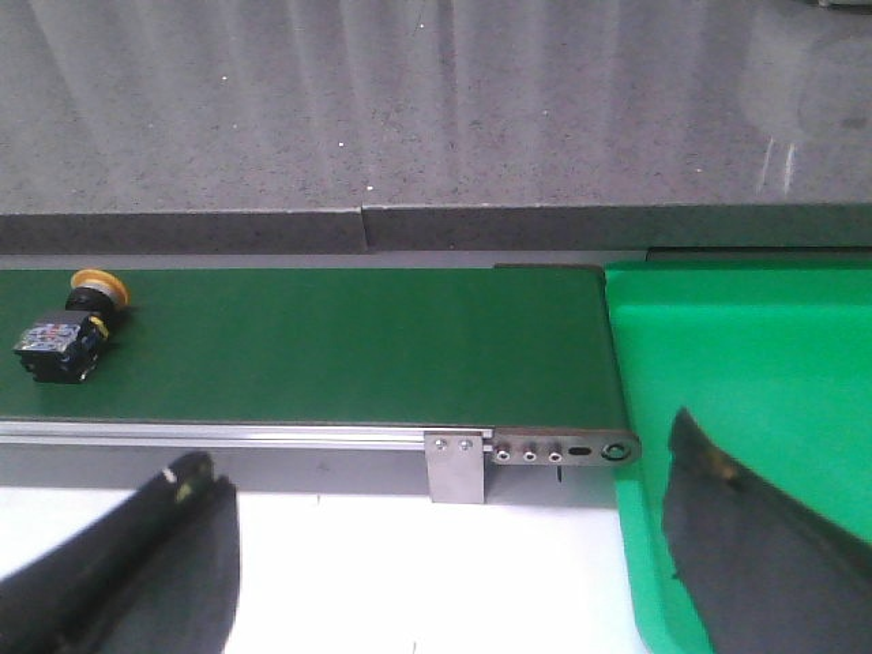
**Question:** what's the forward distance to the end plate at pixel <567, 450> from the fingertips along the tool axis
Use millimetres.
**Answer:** Moving straight along its axis, the tool tip reaches the level of the end plate at pixel <567, 450> after 226 millimetres.

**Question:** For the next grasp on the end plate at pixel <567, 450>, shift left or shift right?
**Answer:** Horizontally, the end plate at pixel <567, 450> is offset from the gripper to the right.

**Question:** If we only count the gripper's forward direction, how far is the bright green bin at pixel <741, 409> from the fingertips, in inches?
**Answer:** Depth-wise, along the approach, the bright green bin at pixel <741, 409> lies in front of the fingers by 12.3 inches.

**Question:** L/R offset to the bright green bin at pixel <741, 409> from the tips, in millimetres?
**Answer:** Measured sideways from the fingers, the position of the bright green bin at pixel <741, 409> is 206 millimetres to the right.

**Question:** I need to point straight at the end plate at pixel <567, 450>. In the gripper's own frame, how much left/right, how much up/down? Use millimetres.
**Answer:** To line the gripper up with the end plate at pixel <567, 450> in its own frame, it should move 71 millimetres to the right and 133 millimetres down.

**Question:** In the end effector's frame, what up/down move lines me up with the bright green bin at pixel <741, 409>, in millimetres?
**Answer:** The gripper's vertical error to the bright green bin at pixel <741, 409>, expressed in its own frame, is 154 millimetres down.

